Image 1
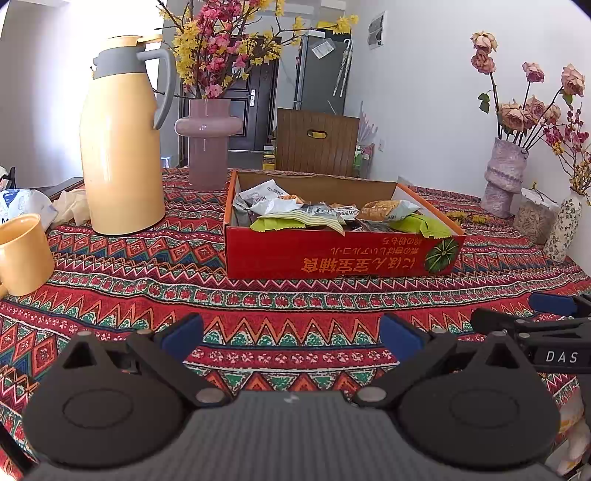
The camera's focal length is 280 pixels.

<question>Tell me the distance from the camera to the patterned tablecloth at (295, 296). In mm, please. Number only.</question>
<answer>300</answer>
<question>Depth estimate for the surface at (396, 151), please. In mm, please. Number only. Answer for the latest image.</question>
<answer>1687</answer>
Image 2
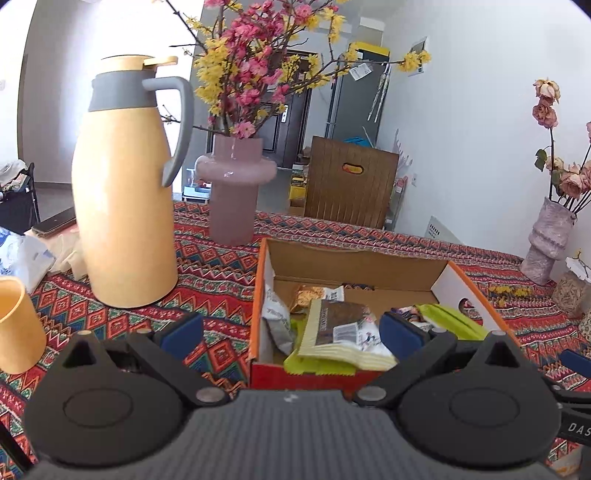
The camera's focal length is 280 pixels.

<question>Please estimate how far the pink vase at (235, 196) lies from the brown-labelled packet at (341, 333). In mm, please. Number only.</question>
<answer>322</answer>
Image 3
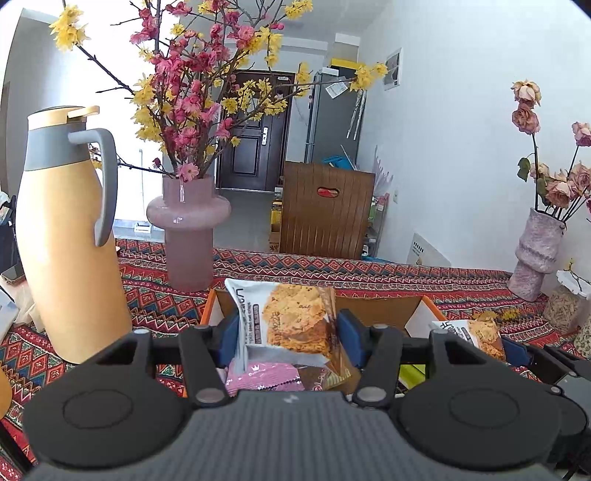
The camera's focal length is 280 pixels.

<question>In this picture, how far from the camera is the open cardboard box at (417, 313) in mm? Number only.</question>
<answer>399</answer>
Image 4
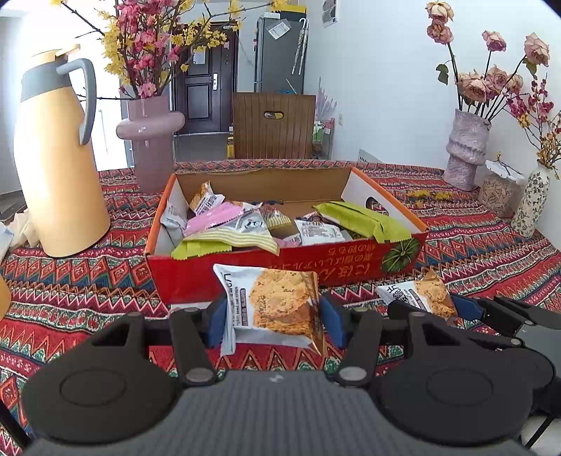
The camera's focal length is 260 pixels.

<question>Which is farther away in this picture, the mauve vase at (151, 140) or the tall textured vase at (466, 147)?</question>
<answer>tall textured vase</answer>
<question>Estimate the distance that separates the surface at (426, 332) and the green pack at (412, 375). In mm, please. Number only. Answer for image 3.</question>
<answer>132</answer>
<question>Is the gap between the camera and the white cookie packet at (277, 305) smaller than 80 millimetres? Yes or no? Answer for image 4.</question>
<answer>no</answer>
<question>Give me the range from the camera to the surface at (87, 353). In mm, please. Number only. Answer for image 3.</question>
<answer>260</answer>
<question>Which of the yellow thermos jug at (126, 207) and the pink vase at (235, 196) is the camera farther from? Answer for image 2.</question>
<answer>pink vase</answer>
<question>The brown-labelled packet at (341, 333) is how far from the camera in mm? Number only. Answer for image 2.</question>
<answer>231</answer>
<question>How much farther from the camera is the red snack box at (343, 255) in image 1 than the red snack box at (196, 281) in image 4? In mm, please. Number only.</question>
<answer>67</answer>
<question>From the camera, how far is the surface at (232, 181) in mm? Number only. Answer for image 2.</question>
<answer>440</answer>
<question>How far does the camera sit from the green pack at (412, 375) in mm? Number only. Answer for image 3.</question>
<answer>256</answer>
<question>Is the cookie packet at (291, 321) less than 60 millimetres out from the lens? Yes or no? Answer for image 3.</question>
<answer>no</answer>
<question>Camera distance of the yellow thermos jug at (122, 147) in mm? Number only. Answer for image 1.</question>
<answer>317</answer>
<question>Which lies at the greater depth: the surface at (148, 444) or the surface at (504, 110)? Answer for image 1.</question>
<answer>surface at (504, 110)</answer>
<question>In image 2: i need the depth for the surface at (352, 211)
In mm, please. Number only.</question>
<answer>1221</answer>
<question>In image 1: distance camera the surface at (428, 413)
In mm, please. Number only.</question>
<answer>48</answer>
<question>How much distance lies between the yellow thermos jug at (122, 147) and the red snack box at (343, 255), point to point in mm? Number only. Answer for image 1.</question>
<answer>331</answer>
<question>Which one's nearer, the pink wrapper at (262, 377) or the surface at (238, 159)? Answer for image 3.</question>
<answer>pink wrapper at (262, 377)</answer>
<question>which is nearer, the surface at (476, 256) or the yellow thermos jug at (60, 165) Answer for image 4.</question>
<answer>yellow thermos jug at (60, 165)</answer>
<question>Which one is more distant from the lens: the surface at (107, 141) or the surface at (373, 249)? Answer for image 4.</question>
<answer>surface at (107, 141)</answer>
